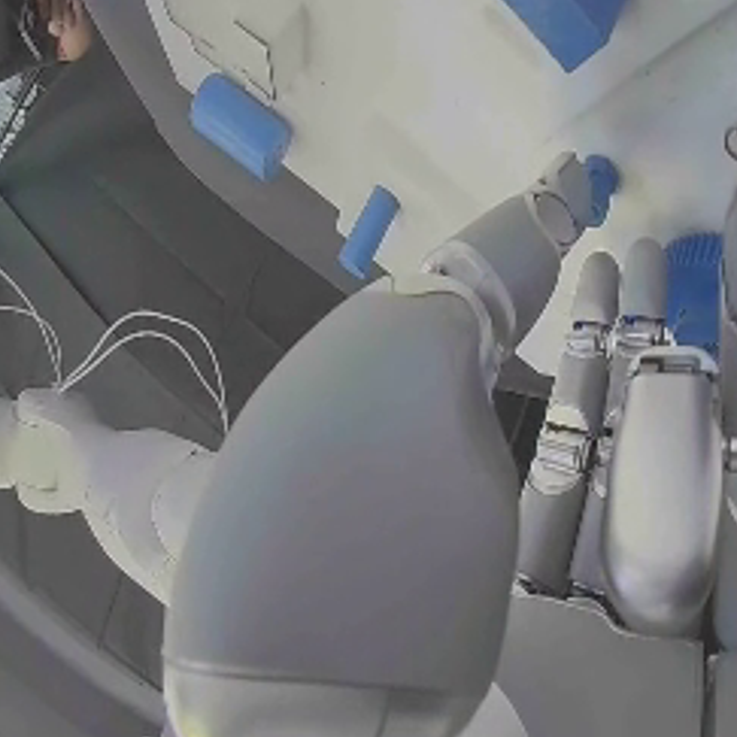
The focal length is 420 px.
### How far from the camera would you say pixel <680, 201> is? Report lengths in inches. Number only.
3.7

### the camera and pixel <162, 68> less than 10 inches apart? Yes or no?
No

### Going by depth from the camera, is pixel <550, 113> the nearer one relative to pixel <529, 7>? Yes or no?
No

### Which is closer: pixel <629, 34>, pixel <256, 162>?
pixel <629, 34>

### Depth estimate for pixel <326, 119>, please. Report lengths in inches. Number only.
8.2

